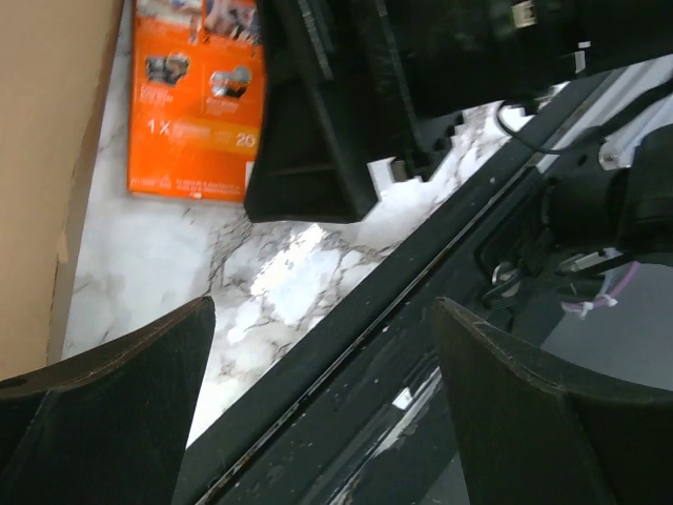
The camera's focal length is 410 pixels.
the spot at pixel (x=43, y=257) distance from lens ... 20.3 cm
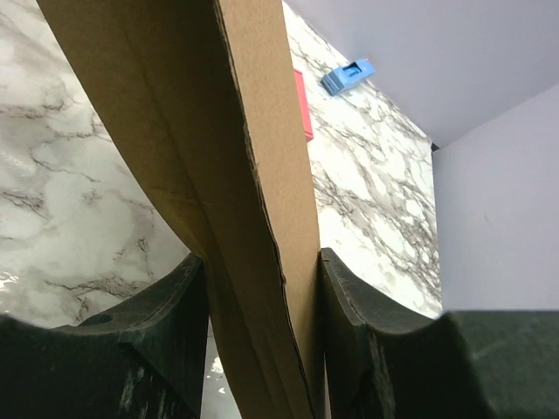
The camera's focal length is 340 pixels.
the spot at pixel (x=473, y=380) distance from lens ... 3.4 cm
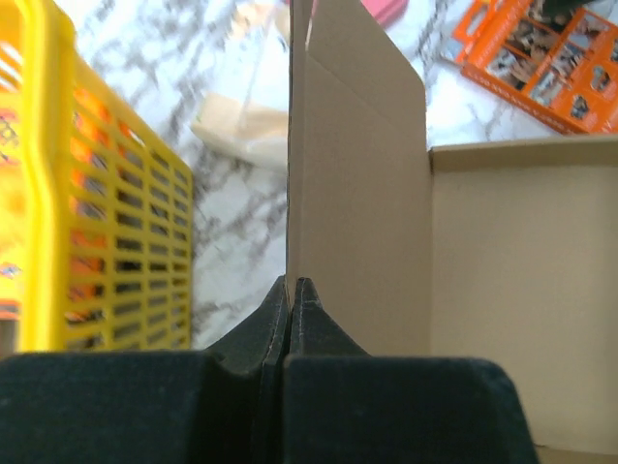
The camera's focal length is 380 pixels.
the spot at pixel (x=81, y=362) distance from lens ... 3.3 cm
